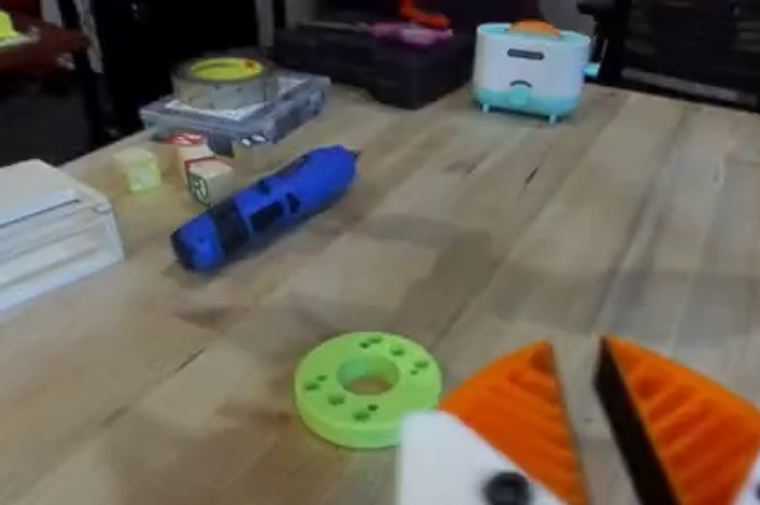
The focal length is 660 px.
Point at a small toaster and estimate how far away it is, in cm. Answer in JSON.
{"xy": [533, 69], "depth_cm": 76.7}
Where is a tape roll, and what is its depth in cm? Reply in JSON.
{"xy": [222, 76], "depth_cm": 70.3}
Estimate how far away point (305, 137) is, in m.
0.73
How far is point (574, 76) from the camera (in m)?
0.77
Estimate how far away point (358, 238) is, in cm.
56.3
